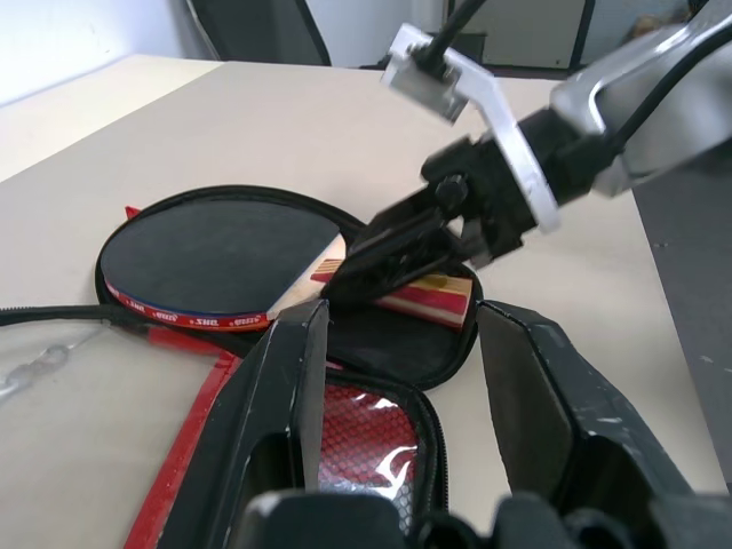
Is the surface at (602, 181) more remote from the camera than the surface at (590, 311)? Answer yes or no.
no
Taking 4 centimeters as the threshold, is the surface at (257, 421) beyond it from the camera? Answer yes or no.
yes
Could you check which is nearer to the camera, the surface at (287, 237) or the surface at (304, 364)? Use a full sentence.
Looking at the surface at (287, 237) and the surface at (304, 364), what sits nearer the lens is the surface at (304, 364).
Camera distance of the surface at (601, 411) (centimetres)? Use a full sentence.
The camera is separated from the surface at (601, 411) by 6.4 centimeters.
